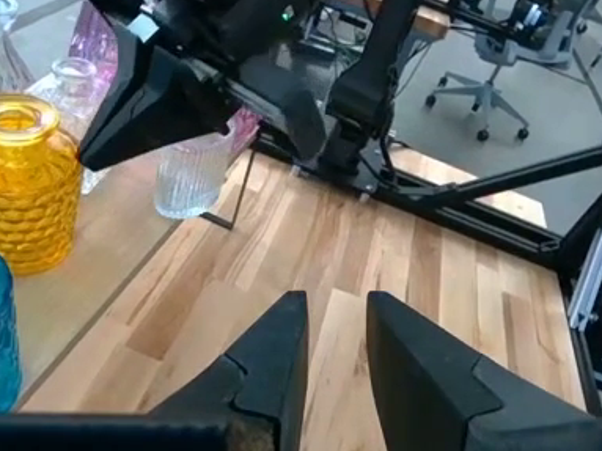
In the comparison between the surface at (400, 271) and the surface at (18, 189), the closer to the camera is the surface at (18, 189).
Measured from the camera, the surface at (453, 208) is 77.1 centimeters away.
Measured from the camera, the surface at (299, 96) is 23.8 centimeters away.
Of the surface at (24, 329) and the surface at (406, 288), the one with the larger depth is the surface at (406, 288).
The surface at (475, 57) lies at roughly 386.1 centimeters from the camera.
